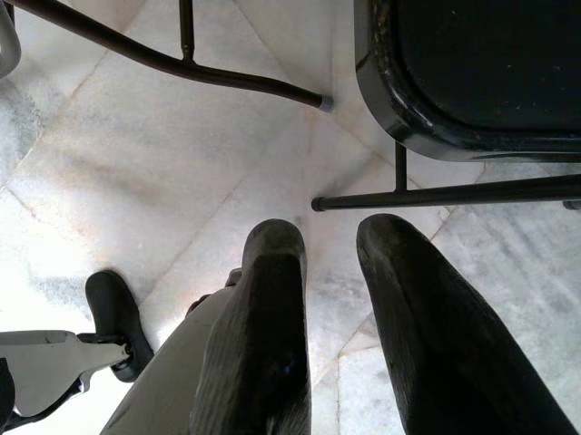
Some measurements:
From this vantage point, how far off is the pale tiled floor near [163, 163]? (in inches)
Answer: It's about 24.8 in away.
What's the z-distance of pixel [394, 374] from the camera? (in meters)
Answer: It's 0.077 m away.
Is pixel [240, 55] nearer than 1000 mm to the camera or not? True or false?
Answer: True
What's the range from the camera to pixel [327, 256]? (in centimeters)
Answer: Around 63.6 cm.
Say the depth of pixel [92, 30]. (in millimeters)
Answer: That's 377 mm.
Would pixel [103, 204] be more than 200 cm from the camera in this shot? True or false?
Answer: False
